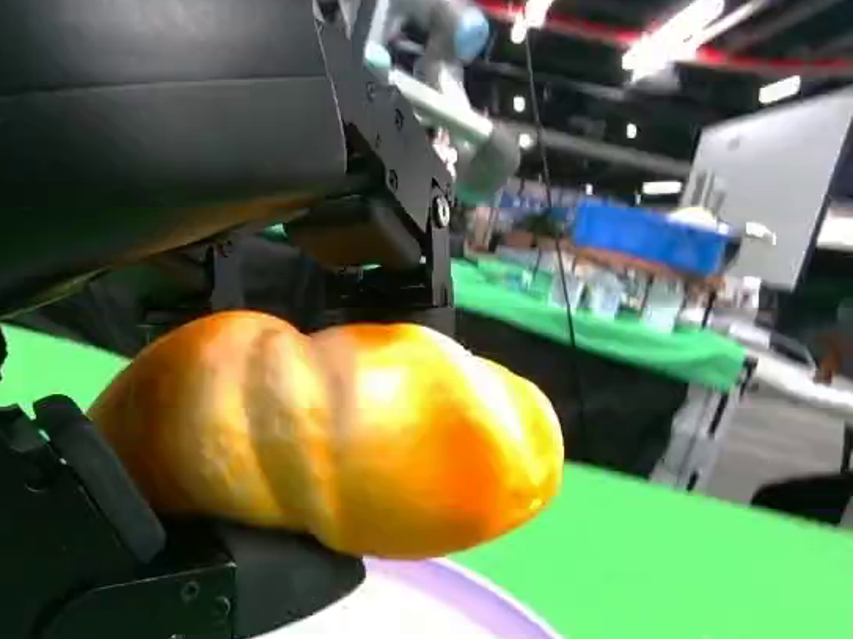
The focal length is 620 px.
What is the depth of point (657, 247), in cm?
96.0
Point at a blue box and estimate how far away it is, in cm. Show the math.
Location: (627, 231)
Opposite edges: (575, 218), (723, 256)
Apparent size = √((723 - 575)² + (256 - 218)²) = 153 px
True size ≈ 23.4 cm
Distance = focal length · true size / apparent size = 620 · 23.4 / 153 = 94.8 cm
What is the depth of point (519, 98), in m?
4.64
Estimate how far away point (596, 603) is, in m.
0.31
